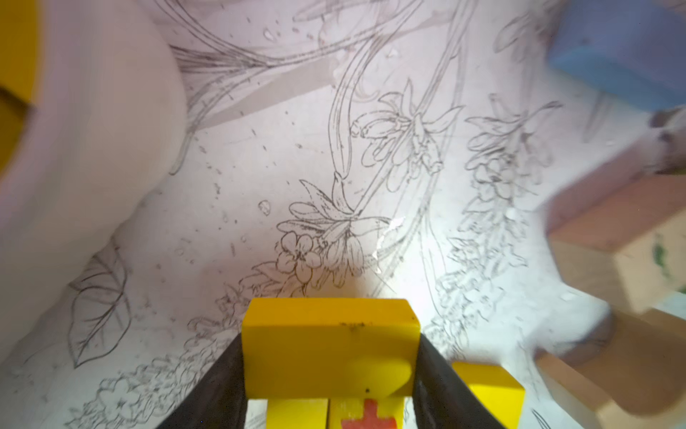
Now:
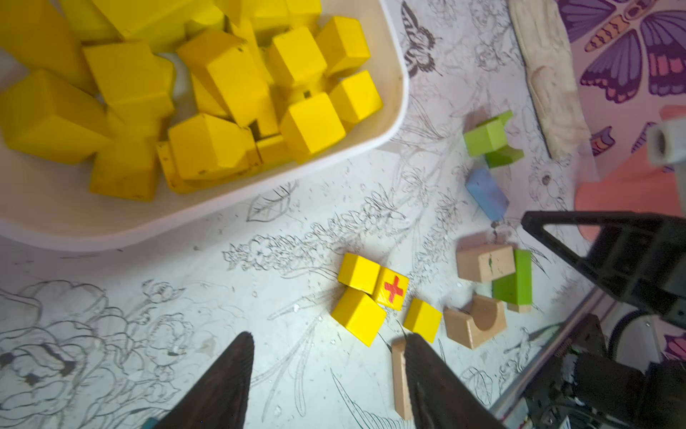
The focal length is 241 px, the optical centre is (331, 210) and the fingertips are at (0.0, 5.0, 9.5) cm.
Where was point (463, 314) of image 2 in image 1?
[589, 385]
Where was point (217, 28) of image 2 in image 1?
out of view
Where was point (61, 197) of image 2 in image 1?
out of view
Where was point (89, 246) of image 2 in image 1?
out of view
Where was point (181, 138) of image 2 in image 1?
out of view
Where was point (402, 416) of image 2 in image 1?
out of view
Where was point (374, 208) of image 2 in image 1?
[308, 236]
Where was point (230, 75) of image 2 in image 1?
out of view
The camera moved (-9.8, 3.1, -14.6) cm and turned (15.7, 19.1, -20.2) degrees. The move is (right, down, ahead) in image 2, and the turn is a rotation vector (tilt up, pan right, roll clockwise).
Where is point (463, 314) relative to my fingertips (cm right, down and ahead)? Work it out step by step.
Same point in image 1: (589, 385)
Lens distortion: small
Without the rotation = (589, 385) rotated by (-15.7, -19.1, 20.2) degrees = (424, 525)
Shift in y = 525 - 314 = 211 px
Pixels from centre = 525 - 210 = 315 px
Depth = (focal length * move down - pixels from centre * move ahead) / shift = (241 * 3.1 - 315 * (-14.6)) / 211 = (747.1 - (-4599)) / 211 = 5346.1 / 211 = 25.3 cm
Right of the camera ≈ 13.9 cm
Down from the camera ≈ 10.3 cm
From the fingertips = (right, down, depth) - fingertips = (13.9, 10.3, 25.3) - (0.0, 5.0, 9.5) = (13.9, 5.3, 15.8) cm
Would closing now pinch that exact spot? no
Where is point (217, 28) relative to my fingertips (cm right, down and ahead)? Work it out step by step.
Same point in image 1: out of view, so can't triangulate
Depth by eye ≈ 16.6 cm
Right of the camera ≈ -7.8 cm
Down from the camera ≈ -11.8 cm
From the fingertips = (right, down, depth) - fingertips = (-7.8, -11.8, 16.6) - (0.0, 5.0, 9.5) = (-7.8, -16.8, 7.1) cm
Would closing now pinch that exact spot? no
